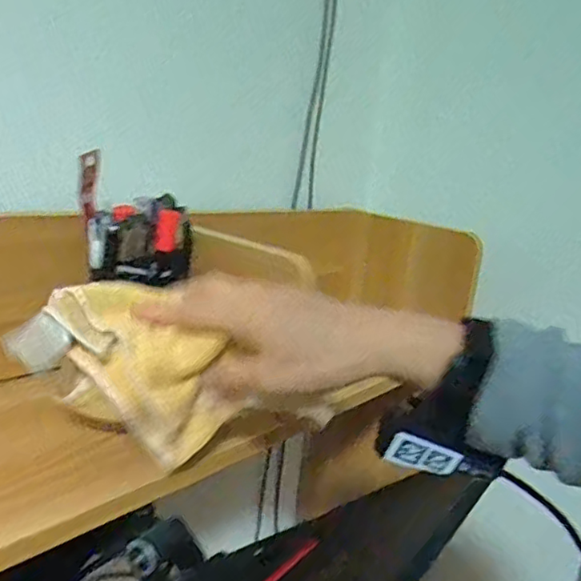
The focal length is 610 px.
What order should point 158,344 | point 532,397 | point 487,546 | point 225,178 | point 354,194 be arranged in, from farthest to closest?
1. point 354,194
2. point 225,178
3. point 487,546
4. point 158,344
5. point 532,397

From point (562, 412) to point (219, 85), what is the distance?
0.623m

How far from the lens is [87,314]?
0.368 meters

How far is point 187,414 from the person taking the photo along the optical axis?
0.367 m

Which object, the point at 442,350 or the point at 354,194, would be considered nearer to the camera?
the point at 442,350

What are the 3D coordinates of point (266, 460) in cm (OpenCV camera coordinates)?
(-3.2, 23.1, 82.6)

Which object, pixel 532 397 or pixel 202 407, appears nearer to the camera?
pixel 532 397

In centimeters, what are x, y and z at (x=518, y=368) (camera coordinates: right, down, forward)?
(10.8, 3.7, 28.8)

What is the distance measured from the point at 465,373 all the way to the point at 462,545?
51.5cm

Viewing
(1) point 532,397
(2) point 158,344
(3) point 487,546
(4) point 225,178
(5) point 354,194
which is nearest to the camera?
(1) point 532,397

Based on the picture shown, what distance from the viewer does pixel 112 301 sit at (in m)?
0.373

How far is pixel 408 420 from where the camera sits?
1.092 feet

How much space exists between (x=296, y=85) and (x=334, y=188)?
21.8cm

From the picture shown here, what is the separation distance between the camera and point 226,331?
350mm

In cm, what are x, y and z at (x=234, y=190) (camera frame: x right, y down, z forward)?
(-7.3, -12.9, 78.3)

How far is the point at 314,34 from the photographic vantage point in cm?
68.8

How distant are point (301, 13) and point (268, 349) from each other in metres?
0.499

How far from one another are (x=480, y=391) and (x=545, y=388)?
0.030 m

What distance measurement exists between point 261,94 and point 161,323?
1.513ft

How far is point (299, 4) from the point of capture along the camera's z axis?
2.269ft

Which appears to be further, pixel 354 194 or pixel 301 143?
pixel 354 194

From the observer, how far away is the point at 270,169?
756 mm

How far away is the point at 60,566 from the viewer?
571 mm
